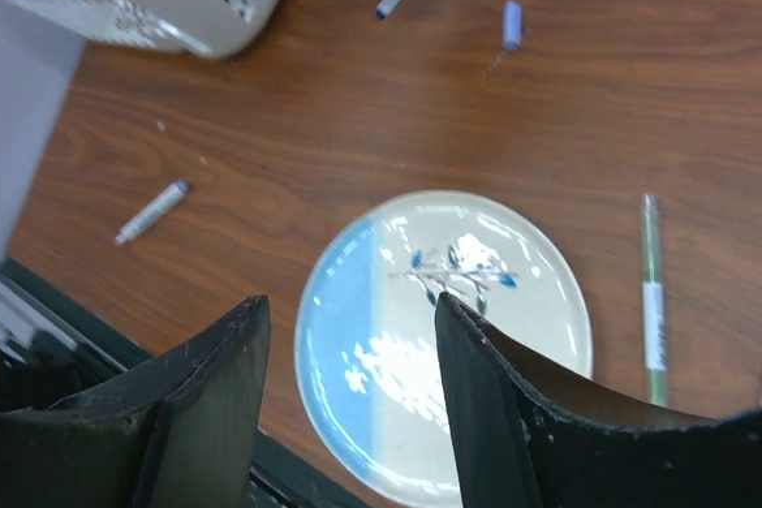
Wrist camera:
[INFO] the white pen at <176, 192> vs the round plate at <366, 357> nearest fingers: round plate
